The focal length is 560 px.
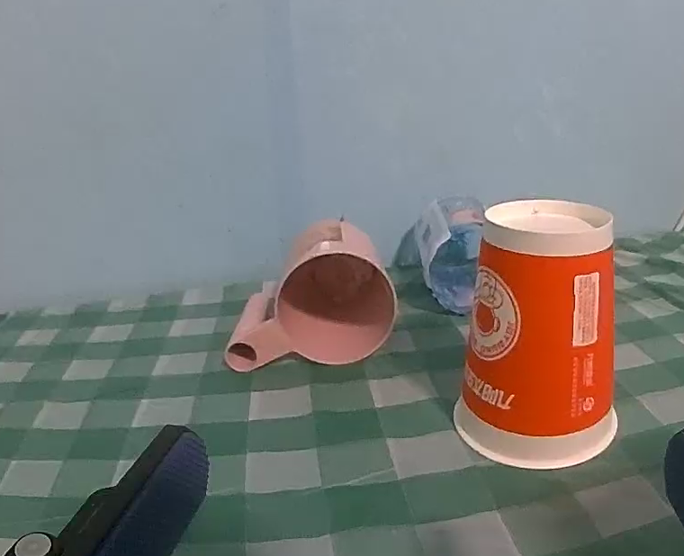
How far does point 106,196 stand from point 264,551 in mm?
361

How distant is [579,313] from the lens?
21.7 cm

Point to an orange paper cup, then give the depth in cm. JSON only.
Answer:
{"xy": [541, 332], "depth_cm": 22.2}

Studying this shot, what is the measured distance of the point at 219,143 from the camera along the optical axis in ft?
1.51

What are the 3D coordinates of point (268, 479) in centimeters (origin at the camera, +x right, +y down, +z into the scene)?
(-3.7, 9.5, 24.8)

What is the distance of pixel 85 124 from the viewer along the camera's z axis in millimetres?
438

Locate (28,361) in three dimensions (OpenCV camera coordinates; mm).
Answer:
(-244, 63, 374)

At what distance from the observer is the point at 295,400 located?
312 millimetres

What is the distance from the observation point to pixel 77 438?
0.28 m

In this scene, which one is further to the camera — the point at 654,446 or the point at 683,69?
the point at 683,69

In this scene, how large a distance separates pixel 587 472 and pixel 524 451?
0.03 meters

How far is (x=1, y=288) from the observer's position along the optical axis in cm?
47.2

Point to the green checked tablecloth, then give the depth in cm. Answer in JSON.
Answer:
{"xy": [347, 525], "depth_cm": 21.5}

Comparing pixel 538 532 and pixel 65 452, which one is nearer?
pixel 538 532

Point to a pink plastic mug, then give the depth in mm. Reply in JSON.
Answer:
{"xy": [334, 305], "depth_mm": 408}

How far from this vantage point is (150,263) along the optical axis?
1.592 feet

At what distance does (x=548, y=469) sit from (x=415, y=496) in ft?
0.21

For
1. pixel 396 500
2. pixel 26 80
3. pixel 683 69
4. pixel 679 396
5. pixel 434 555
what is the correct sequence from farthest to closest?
pixel 683 69, pixel 26 80, pixel 679 396, pixel 396 500, pixel 434 555

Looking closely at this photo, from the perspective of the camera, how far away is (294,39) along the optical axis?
440 millimetres

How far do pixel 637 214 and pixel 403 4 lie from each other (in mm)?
334

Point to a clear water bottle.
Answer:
(448, 251)
